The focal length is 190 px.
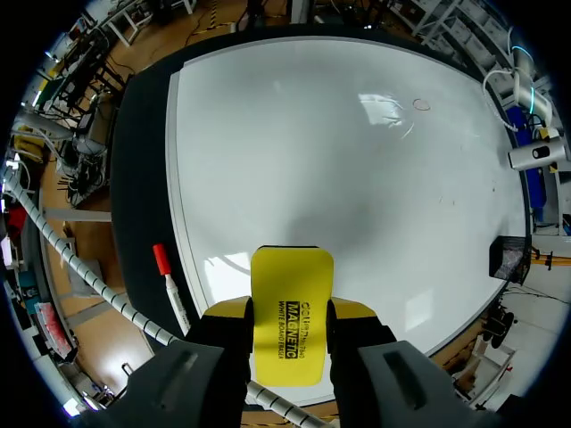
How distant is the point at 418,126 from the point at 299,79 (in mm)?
184

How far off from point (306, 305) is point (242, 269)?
11.1 centimetres

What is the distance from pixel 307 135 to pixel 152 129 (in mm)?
219

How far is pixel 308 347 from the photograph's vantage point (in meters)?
0.095

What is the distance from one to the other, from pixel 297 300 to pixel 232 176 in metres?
0.148

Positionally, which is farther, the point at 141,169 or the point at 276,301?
the point at 141,169

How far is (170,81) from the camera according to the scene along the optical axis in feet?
0.638

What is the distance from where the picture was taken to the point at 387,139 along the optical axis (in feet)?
0.661

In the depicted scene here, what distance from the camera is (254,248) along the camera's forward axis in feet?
0.630

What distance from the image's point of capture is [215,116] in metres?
0.195

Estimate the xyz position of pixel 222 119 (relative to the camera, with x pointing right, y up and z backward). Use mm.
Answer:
(-82, 119, -195)

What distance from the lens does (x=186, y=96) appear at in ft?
0.638

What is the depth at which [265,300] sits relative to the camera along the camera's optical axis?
0.319 feet

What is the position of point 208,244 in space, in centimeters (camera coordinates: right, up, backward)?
(-8.9, -2.9, -19.0)

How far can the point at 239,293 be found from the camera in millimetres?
190

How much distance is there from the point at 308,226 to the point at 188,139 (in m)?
0.178

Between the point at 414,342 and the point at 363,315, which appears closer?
the point at 363,315

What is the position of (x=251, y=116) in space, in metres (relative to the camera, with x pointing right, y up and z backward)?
(-0.046, 0.121, -0.196)

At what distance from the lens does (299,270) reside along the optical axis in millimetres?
100

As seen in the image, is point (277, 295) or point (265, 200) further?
point (265, 200)

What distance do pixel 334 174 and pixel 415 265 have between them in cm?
15.7
